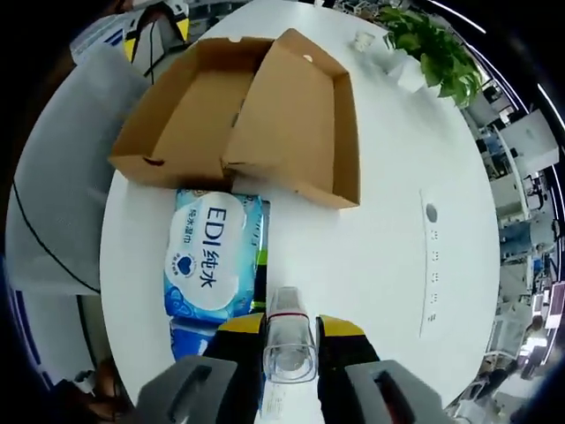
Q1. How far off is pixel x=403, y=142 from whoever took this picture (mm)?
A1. 317 mm.

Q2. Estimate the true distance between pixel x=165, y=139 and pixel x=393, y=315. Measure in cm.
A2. 46.3 cm.

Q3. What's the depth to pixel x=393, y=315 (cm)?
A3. 24.7 cm.

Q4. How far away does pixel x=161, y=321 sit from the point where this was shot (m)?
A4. 0.183 m.

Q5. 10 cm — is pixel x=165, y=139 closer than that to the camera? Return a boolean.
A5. False

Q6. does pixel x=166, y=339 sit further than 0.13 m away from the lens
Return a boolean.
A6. True

